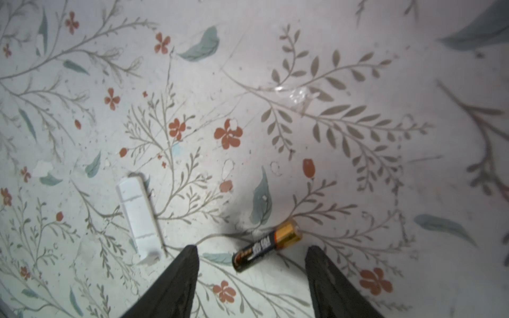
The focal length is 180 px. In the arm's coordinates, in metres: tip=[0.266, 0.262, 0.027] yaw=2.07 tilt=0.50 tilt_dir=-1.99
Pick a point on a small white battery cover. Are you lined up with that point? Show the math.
Small white battery cover: pixel (139, 215)
Where the gripper would land: (254, 247)
Error right in the picture ≈ -0.087 m
Error up in the picture ≈ 0.007 m
Picture right, in the arm's axes = (cos(yaw), sin(yaw)) = (cos(2.07), sin(2.07)) = (-0.479, 0.878)
Picture up, in the arm's axes = (-sin(yaw), cos(yaw)) = (-0.878, -0.479)
Move = error right × picture right + error up × picture up = -0.087 × (-0.479, 0.878) + 0.007 × (-0.878, -0.479) = (0.036, -0.080) m
Target = tip + move = (0.266, 0.262) + (0.036, -0.080) = (0.302, 0.182) m
Length of the move = √(0.036² + (-0.080)²) = 0.088 m
Lined up (within 0.02 m)? 0.088 ≥ 0.02, so no
